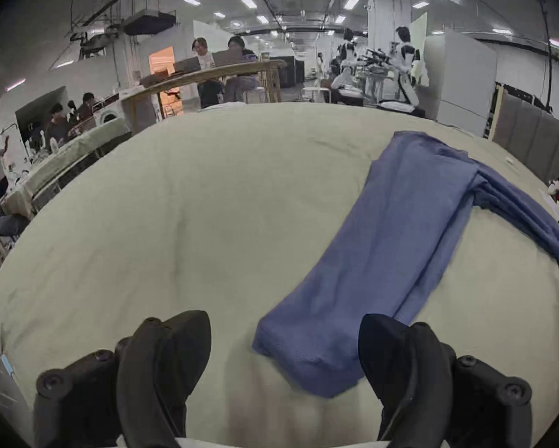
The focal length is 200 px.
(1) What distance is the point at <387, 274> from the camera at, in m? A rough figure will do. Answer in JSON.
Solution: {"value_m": 0.14}
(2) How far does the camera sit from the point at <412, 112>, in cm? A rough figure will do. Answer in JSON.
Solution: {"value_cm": 204}
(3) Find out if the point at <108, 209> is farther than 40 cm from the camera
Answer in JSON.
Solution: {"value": false}
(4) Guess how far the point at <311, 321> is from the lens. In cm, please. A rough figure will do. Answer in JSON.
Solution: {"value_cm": 12}
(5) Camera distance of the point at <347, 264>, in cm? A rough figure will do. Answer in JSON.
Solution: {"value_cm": 16}
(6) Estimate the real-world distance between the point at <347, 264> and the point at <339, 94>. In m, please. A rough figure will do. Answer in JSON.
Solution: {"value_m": 3.60}
